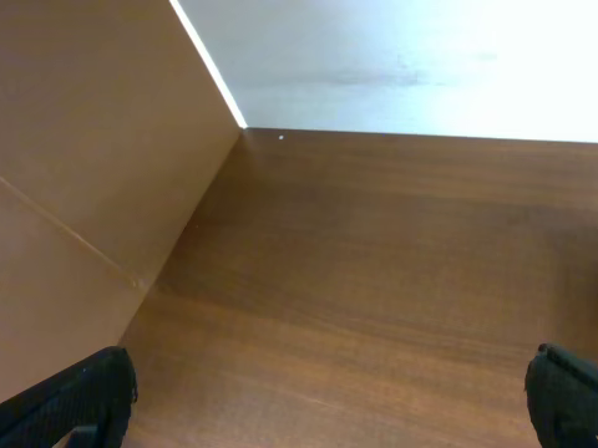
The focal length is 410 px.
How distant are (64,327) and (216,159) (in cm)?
42.7

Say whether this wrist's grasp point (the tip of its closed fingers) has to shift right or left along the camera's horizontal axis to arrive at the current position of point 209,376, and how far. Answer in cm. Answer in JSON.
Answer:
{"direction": "left", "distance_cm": 14.0}

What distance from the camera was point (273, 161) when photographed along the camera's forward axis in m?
0.860

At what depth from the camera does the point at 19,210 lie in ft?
1.820

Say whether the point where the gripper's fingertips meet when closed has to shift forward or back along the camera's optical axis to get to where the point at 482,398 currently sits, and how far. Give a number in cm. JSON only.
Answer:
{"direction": "forward", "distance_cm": 38.7}

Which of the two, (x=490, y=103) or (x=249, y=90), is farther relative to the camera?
(x=249, y=90)

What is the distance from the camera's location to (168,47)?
2.459 feet

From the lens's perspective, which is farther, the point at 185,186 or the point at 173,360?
the point at 185,186

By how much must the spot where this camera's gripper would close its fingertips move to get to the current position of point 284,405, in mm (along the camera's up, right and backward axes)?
(-215, -27, -463)

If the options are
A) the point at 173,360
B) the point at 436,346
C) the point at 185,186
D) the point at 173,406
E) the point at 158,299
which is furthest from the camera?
the point at 185,186

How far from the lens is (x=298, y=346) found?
1.973 ft

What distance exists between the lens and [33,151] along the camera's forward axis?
0.562m

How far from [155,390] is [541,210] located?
659 millimetres

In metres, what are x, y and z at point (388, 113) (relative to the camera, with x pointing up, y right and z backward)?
(0.213, 0.173, -0.769)

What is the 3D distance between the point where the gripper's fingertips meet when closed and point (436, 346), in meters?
0.496

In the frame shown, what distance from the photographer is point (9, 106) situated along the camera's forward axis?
535mm

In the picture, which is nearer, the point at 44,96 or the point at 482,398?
the point at 482,398

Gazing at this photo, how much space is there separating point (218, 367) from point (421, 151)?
51.8 cm

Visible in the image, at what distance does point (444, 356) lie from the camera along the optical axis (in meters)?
0.526

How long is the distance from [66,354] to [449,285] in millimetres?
574

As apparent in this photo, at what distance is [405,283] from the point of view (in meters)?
0.606

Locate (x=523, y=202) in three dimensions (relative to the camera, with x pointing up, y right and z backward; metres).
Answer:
(0.035, 0.364, -0.621)

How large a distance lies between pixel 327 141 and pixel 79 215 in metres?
0.468

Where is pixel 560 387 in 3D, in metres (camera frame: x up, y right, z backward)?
(-0.034, 0.054, -0.078)

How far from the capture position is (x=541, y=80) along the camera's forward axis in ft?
1.957

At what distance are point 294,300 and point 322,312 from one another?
5.3 centimetres

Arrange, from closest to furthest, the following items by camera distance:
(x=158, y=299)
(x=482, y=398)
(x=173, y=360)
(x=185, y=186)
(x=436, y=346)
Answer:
(x=482, y=398), (x=436, y=346), (x=173, y=360), (x=158, y=299), (x=185, y=186)
